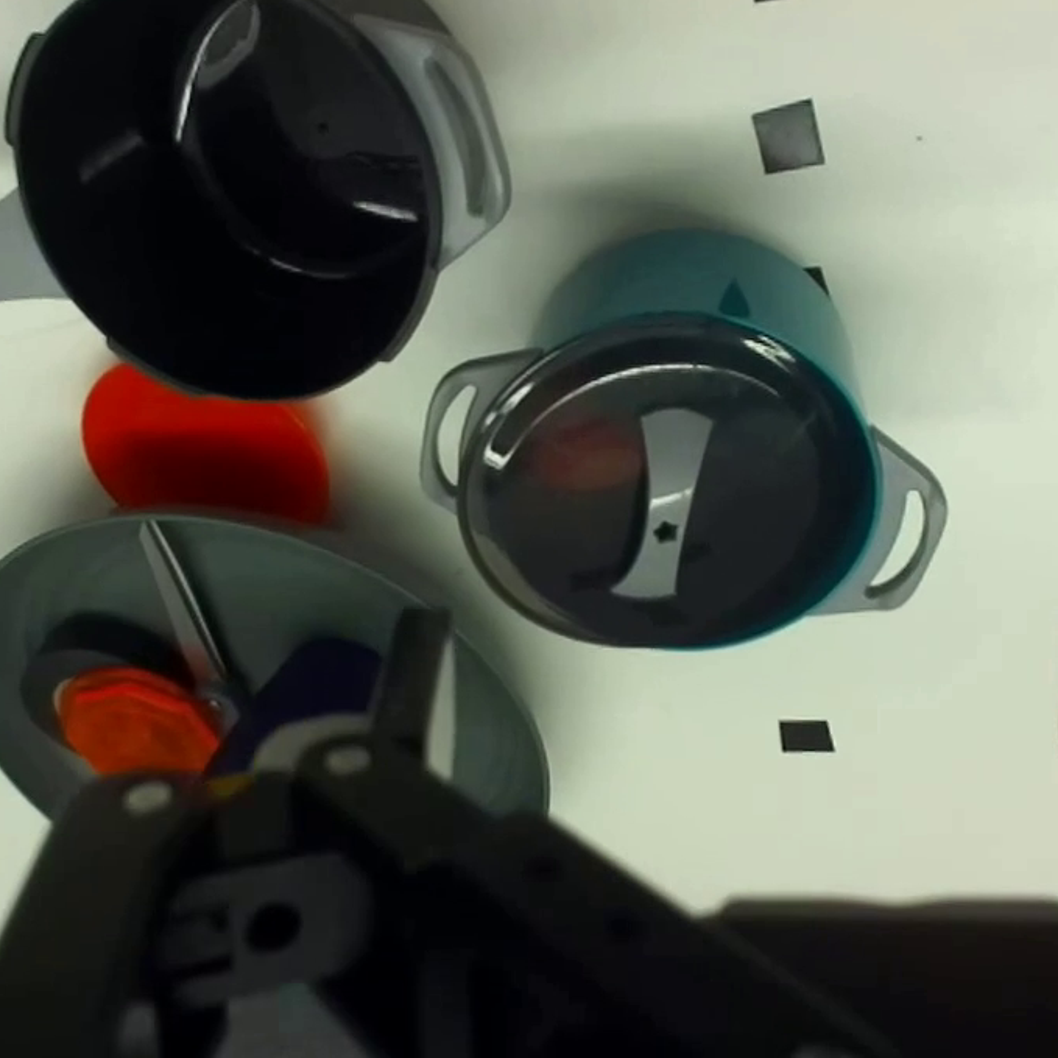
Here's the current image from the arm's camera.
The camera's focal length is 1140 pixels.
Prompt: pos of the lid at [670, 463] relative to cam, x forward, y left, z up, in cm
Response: (30.6, -3.7, 1.0)

